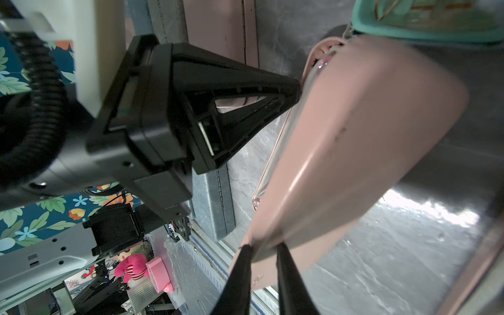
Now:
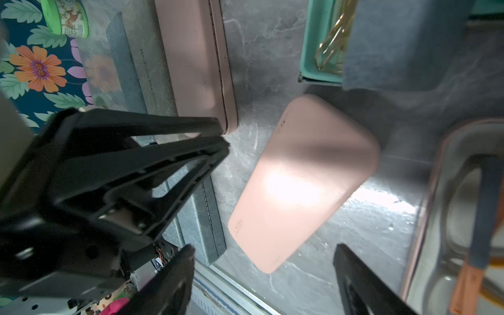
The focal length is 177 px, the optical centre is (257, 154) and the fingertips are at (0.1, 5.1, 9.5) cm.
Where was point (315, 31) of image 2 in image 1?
out of view
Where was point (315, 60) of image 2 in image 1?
[375, 8]
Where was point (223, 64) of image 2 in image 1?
[248, 18]
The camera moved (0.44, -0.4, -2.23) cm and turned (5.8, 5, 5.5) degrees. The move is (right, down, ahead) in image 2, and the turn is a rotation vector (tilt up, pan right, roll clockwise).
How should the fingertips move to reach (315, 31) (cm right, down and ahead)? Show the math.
Same point in image 1: out of view, so can't triangulate
Estimated depth ≈ 12.0 cm
Right of the camera ≈ 3.9 cm
Down from the camera ≈ -7.8 cm
Offset = (right, down, depth) - fingertips = (3.9, -7.8, 12.0) - (0.1, 5.1, 9.5) = (3.8, -12.9, 2.5) cm
Would the fingertips close on that exact spot? no
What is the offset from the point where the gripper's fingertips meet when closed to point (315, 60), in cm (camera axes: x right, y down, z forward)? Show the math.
Same point in image 1: (375, 8)
Lens distortion: small
Corrected for the turn = (375, 8) rotated by (-5.8, -5, -5.5) degrees = (335, 33)
Disparity in y = 33 - 60 = -27 px
Pixels from centre = 33 - 154 = -121 px
Depth = (focal length * move down - pixels from centre * move ahead) / disparity = (177 * (-0.4) - (-121) * (-2.23)) / (-27) = (-70.8 - 269.83) / (-27) = -340.63 / (-27) = 12.6 cm
Right of the camera ≈ 4.1 cm
Down from the camera ≈ -6.2 cm
Offset = (right, down, depth) - fingertips = (4.1, -6.2, 12.6) - (0.1, 5.1, 9.5) = (4.0, -11.3, 3.1) cm
Would the fingertips close on that exact spot? no
